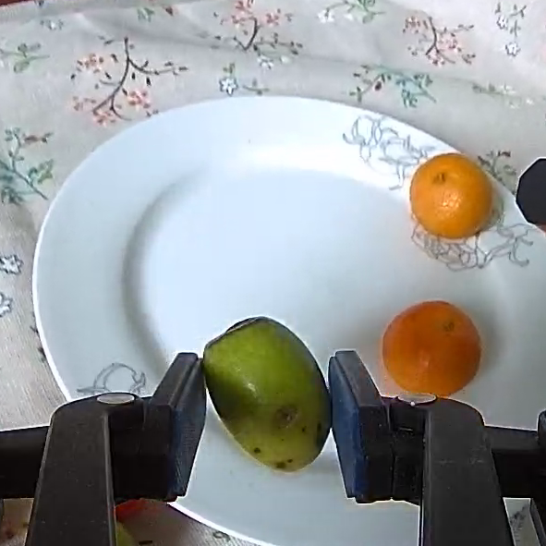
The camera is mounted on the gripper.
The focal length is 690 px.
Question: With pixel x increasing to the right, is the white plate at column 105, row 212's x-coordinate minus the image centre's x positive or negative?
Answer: Negative.

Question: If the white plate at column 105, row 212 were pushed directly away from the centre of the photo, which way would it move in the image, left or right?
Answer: Left.

